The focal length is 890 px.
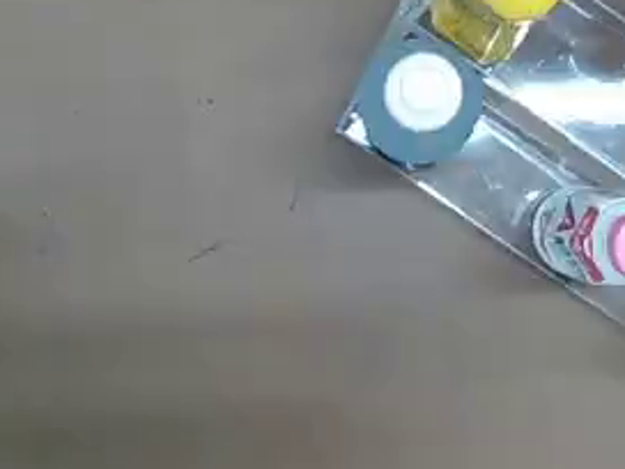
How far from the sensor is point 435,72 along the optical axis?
449 millimetres

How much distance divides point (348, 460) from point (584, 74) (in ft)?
1.10

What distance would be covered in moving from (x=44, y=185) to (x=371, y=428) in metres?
0.31

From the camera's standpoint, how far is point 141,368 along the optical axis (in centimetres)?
69.6

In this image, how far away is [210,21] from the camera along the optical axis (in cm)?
67.9

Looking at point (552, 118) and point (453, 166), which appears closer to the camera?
point (552, 118)

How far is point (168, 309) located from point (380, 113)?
0.29 meters

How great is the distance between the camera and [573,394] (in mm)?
669

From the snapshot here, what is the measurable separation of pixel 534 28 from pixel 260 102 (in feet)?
0.69

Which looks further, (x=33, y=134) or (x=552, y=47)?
(x=33, y=134)

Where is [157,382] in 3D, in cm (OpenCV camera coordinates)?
(-11.9, 11.4, 69.6)

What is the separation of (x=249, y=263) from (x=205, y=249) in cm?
3.5

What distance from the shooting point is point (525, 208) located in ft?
2.17

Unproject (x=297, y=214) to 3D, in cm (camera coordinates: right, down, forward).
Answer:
(-1.1, -1.5, 68.0)

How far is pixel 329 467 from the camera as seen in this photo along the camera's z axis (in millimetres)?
688

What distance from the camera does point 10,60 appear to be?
0.69 metres

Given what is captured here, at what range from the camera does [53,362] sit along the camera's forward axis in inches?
27.64

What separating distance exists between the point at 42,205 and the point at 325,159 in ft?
0.72

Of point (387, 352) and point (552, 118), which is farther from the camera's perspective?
point (387, 352)

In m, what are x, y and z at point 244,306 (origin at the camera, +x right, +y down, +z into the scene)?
(-0.051, 0.055, 0.687)

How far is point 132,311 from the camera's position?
0.69 meters
